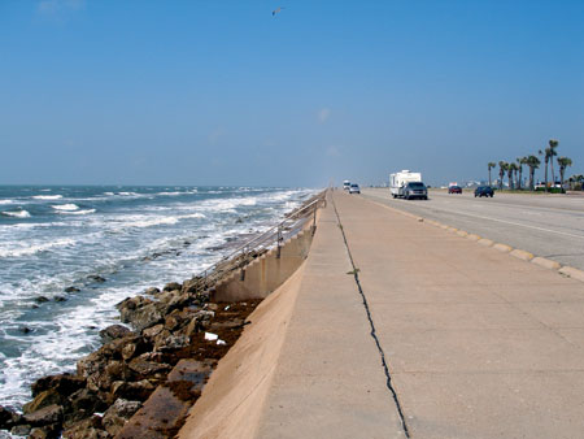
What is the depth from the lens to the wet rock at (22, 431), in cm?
628.1
